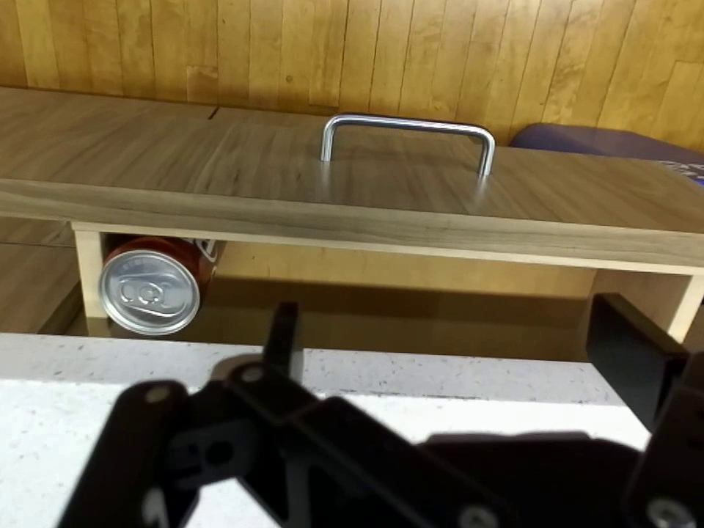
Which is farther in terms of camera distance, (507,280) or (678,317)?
(507,280)

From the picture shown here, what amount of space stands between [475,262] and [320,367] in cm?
17.8

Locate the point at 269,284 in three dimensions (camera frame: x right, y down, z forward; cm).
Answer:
(-6.3, 1.5, 41.0)

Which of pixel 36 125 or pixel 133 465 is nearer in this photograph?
pixel 133 465

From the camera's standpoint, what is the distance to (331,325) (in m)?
0.395

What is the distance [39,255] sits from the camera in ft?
1.353

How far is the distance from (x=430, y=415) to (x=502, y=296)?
0.175m

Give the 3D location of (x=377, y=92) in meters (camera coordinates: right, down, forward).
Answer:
(0.046, -0.316, 0.988)

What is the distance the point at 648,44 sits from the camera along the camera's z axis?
3.217 ft

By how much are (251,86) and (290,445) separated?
961 millimetres

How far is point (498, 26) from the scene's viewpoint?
949 millimetres

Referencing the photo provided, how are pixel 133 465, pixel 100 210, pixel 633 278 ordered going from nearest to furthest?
pixel 133 465 < pixel 100 210 < pixel 633 278

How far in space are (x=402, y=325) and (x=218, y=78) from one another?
2.390 feet

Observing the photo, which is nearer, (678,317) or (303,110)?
(678,317)

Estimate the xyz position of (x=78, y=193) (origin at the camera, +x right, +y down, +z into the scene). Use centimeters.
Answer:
(-13.2, -3.4, 25.8)

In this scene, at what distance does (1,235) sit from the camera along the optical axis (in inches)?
16.99

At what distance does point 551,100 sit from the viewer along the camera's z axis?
1.015 m

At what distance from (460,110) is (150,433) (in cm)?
99.9

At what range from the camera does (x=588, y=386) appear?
298 millimetres

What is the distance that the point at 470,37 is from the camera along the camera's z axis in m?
0.953

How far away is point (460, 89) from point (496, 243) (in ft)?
2.576

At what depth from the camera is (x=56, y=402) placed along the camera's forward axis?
25.6 centimetres

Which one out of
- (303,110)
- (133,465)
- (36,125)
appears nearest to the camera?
(133,465)
